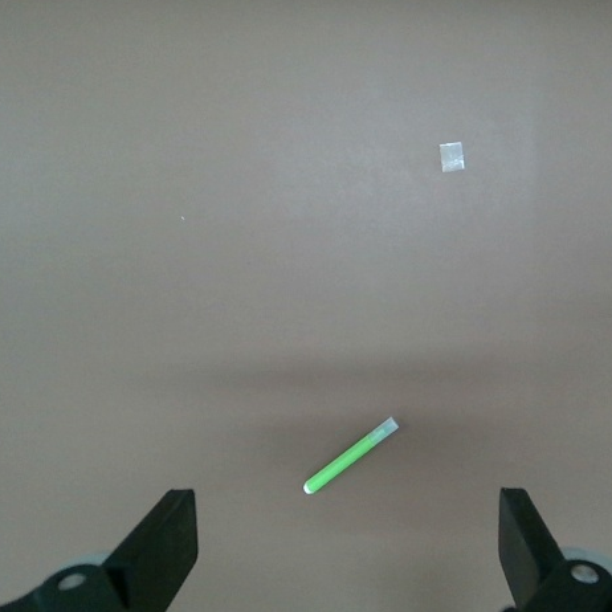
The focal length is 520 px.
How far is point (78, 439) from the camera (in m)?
0.60
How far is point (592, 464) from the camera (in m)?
0.60
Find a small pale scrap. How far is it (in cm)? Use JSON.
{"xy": [452, 150], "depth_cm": 56.0}
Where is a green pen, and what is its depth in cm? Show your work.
Location: (364, 445)
Edge pixels: (304, 491), (396, 421)
Size in the image = sqrt((396 - 304)^2 + (491 - 421)^2) = 116 px
True size: about 13.4 cm
Depth = focal length * true size / size in the image = 520 * 13.4 / 116 = 60.1 cm
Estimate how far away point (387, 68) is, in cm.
55.0
